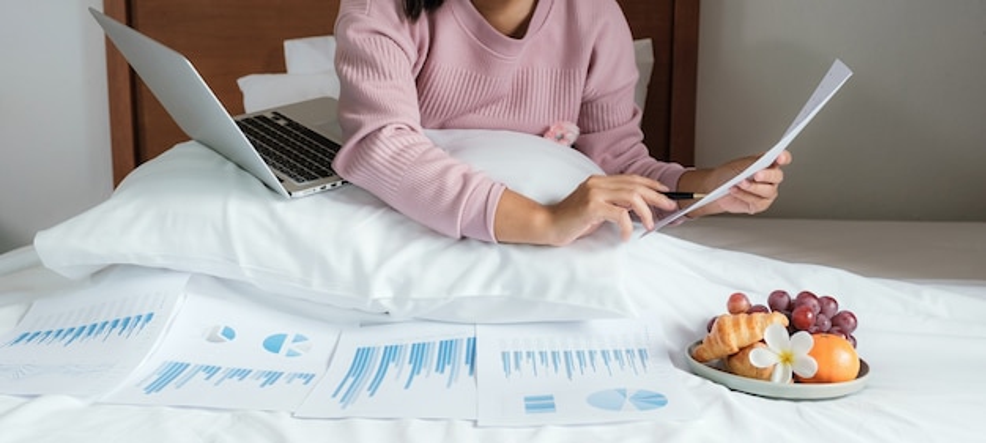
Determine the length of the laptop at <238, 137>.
Around 0.4 m
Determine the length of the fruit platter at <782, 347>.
Around 0.2 m
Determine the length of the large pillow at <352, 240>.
Around 0.7 m
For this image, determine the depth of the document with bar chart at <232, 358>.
Around 1.8 m
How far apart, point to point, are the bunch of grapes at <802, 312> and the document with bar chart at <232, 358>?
Around 0.6 m
